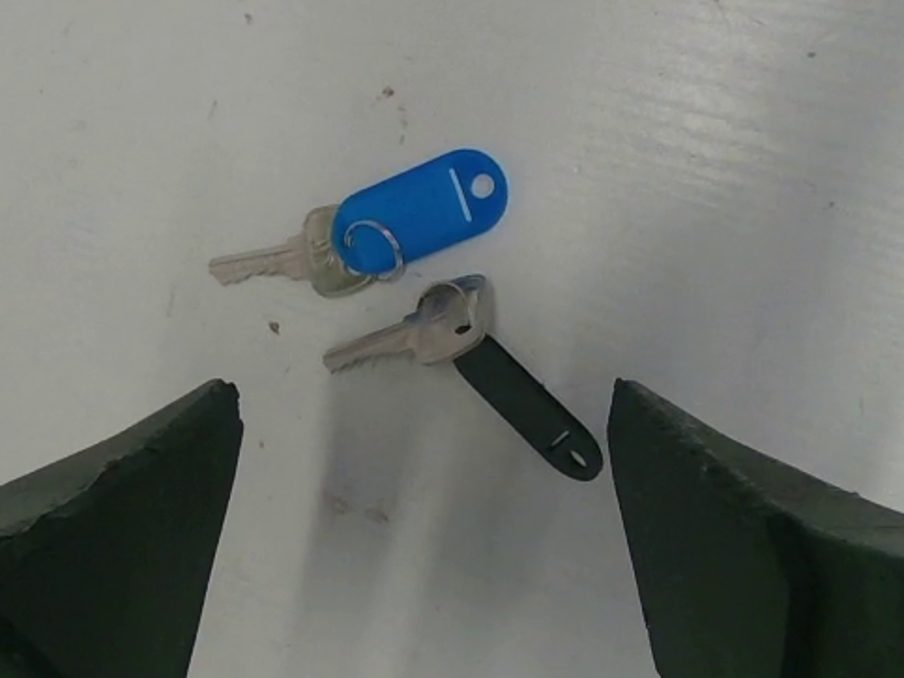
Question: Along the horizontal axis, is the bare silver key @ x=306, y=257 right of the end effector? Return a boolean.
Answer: False

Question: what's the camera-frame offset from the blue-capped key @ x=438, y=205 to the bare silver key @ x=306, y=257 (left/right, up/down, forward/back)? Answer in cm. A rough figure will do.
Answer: Left: 4 cm / down: 1 cm / forward: 2 cm

